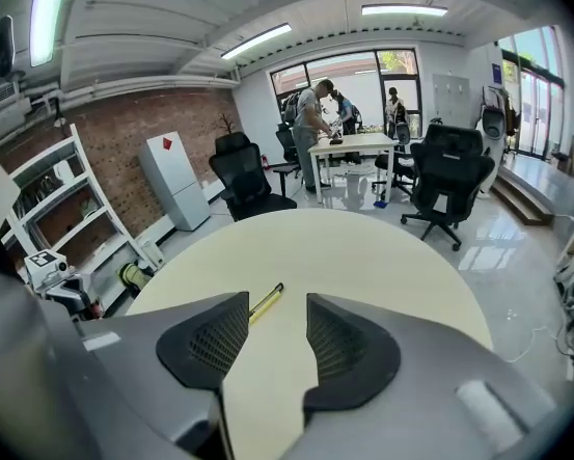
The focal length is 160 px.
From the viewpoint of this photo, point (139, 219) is 1.95 meters away.
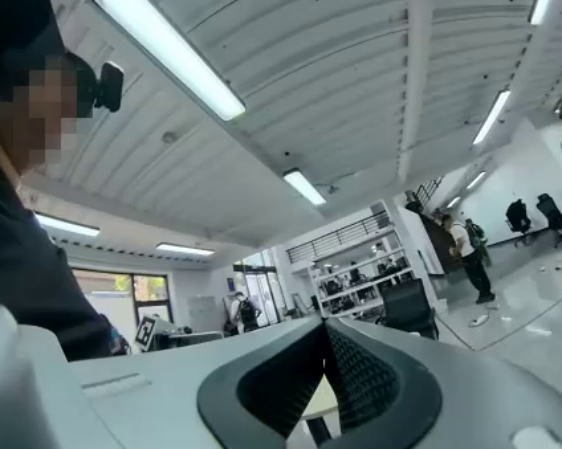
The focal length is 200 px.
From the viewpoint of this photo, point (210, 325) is 4.71 meters away.
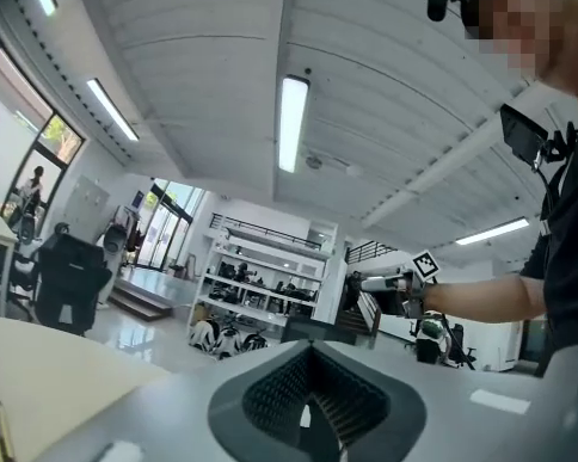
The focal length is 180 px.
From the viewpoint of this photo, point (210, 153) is 2.86 meters away.
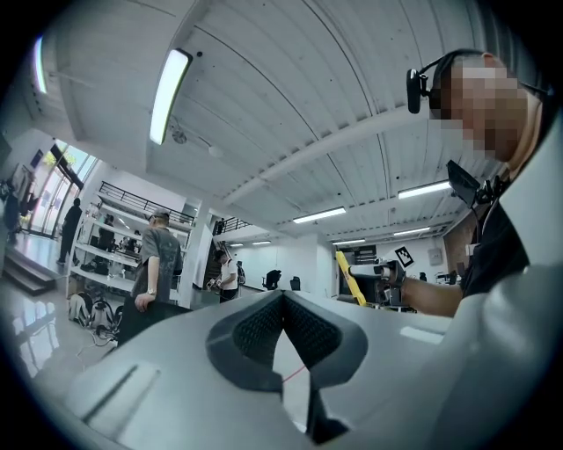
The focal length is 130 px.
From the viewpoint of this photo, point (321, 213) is 2.59 meters away.
